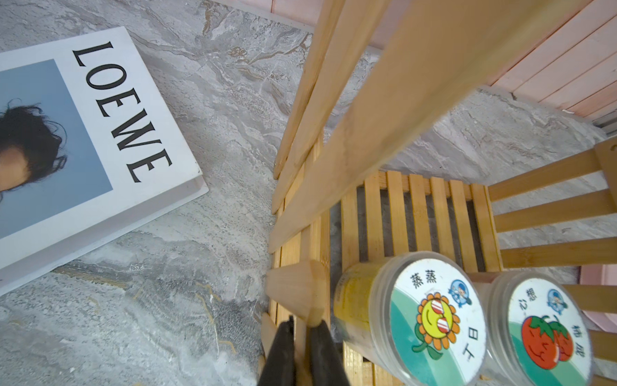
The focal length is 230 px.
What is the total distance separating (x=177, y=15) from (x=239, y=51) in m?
0.087

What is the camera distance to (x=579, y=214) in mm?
224

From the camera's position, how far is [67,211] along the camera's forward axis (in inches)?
6.74

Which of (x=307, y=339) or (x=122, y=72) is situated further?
(x=122, y=72)

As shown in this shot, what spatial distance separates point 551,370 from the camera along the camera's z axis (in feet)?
0.521

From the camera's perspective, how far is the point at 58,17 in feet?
0.841

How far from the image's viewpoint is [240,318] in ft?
0.714

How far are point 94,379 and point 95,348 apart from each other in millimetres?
21

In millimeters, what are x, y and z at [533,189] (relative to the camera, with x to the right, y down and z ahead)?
(244, -4, 261)

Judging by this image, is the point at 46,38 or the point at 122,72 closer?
the point at 122,72

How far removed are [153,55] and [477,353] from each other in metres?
0.399

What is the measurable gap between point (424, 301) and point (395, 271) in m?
0.024

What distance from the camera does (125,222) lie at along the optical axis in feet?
0.662

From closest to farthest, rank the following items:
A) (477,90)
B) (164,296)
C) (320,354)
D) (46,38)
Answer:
(320,354), (164,296), (46,38), (477,90)

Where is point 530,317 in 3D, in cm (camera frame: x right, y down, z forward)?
(15.6, 8.2, 16.8)

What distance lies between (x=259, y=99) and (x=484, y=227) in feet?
1.019

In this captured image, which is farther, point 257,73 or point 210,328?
point 257,73

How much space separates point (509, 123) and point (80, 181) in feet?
1.858

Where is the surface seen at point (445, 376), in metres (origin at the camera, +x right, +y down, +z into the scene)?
(0.081, 0.103, 0.140)

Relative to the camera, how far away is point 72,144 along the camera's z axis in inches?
7.33

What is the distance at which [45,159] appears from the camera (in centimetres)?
17.9

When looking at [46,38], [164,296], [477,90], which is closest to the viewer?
[164,296]

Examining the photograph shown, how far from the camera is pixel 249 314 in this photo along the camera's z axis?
0.220 m
